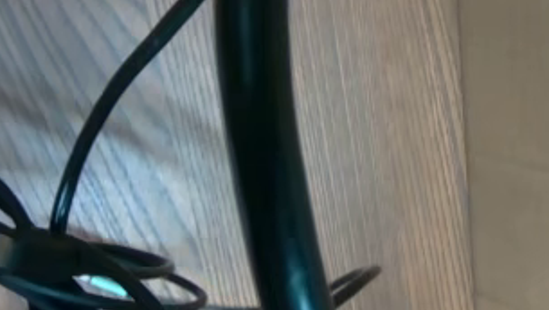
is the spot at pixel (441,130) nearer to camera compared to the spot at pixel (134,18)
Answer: no
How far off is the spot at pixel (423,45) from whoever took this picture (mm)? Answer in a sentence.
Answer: That's 488mm.
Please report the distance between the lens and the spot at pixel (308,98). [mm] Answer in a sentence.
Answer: The camera is 453mm from the spot at pixel (308,98).
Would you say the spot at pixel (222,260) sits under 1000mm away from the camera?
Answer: yes
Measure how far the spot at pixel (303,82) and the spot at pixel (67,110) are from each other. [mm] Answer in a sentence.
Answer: They're about 160mm apart.
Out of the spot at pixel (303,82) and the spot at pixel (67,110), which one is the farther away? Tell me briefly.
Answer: the spot at pixel (303,82)
